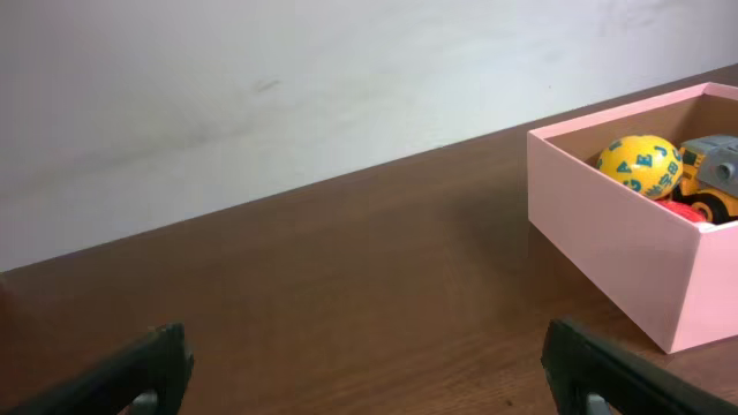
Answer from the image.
Figure out the distance from the fingertips to the yellow toy truck at x=706, y=190. Use metres. Format: JSON
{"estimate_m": 0.377}
Q: how far are the fingertips from the yellow ball at x=639, y=160 in metres? Format: JSON
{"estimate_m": 0.345}
